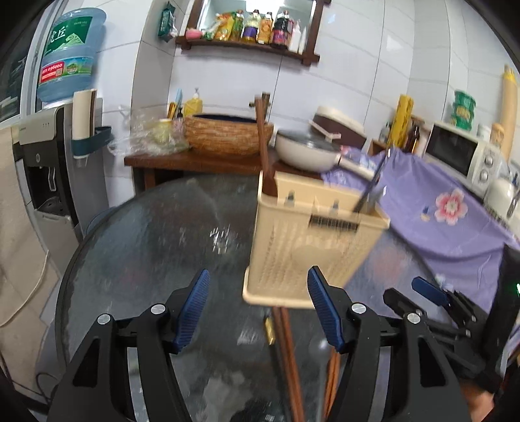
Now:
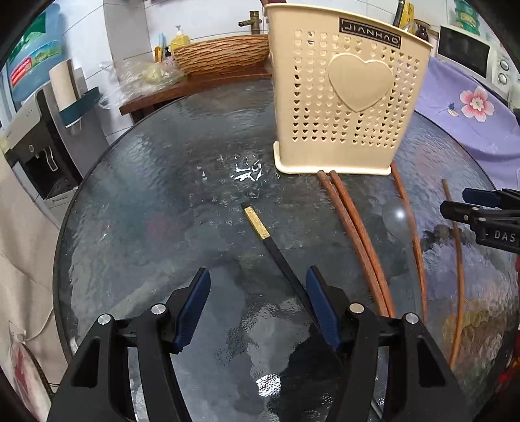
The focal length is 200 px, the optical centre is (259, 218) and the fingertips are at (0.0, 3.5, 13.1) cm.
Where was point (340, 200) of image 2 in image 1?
[281, 329]
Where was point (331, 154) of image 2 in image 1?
[284, 294]
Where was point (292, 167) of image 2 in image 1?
[254, 297]
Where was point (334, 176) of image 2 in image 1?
[283, 309]
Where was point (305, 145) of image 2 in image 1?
[266, 287]
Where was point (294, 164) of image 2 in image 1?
[256, 294]
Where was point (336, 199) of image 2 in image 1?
[278, 328]
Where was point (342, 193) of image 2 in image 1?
[285, 324]
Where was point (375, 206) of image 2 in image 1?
[307, 334]
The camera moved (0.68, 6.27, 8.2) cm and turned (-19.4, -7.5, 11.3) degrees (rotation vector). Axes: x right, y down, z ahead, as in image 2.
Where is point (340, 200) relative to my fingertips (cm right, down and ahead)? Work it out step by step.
In image 1: (281, 329)
Lens distortion: too large to triangulate
Depth by eye ≈ 15.9 cm
Right of the camera ≈ 6.8 cm
Down from the camera ≈ -1.5 cm
From the fingertips = (right, down, depth) - fingertips = (6.8, -1.5, 15.9) - (0.0, 3.5, 13.1) = (6.8, -5.0, 2.8) cm
Would the fingertips close on that exact spot? no
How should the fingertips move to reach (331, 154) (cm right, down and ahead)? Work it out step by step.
In image 1: (284, 294)
Lens distortion: too large to triangulate
Depth by eye ≈ 17.4 cm
Right of the camera ≈ 6.9 cm
Down from the camera ≈ -6.0 cm
From the fingertips = (right, down, depth) - fingertips = (6.9, -6.0, 17.4) - (0.0, 3.5, 13.1) = (6.9, -9.5, 4.3) cm
Would the fingertips close on that exact spot? no
